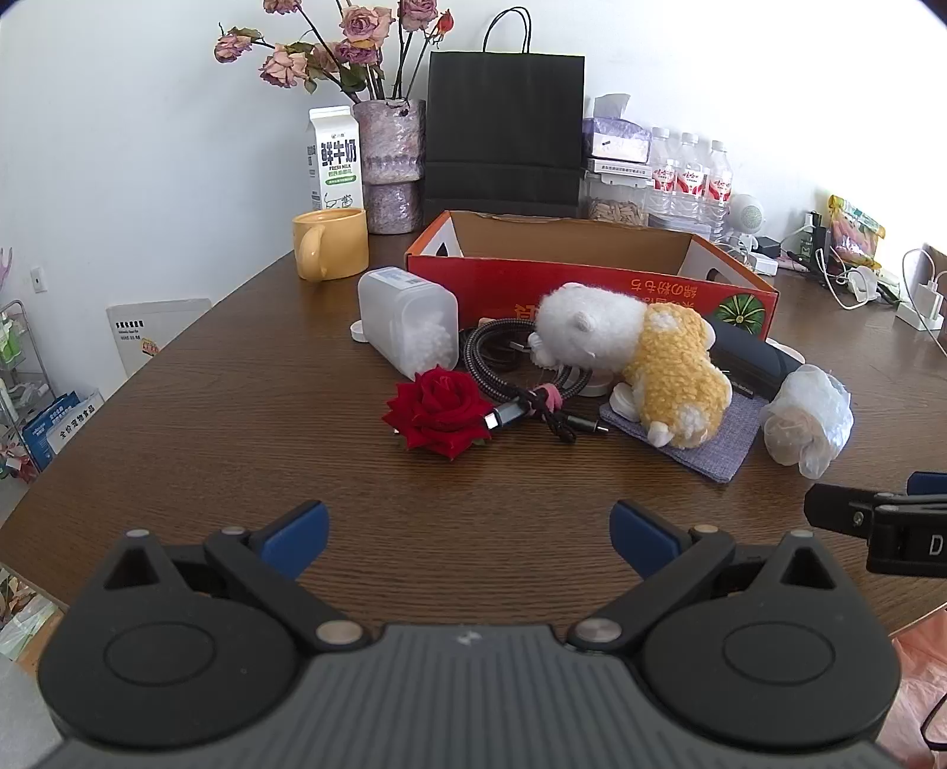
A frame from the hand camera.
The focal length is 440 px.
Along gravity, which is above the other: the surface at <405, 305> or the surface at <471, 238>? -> The surface at <405, 305>.
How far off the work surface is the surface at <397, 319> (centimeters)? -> Roughly 4.9 cm.
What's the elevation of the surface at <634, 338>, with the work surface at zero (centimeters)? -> Roughly 5.5 cm.
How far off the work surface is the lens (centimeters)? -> Roughly 16.8 cm.
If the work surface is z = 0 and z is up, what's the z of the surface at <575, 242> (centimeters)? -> Roughly 4.0 cm.
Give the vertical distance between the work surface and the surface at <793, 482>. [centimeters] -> Roughly 0.0 cm.
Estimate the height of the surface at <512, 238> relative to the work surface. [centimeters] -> Roughly 3.9 cm.
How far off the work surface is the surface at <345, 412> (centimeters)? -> Roughly 0.0 cm.
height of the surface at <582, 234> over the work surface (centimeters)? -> Roughly 5.1 cm.
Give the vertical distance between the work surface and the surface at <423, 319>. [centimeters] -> Roughly 4.8 cm.
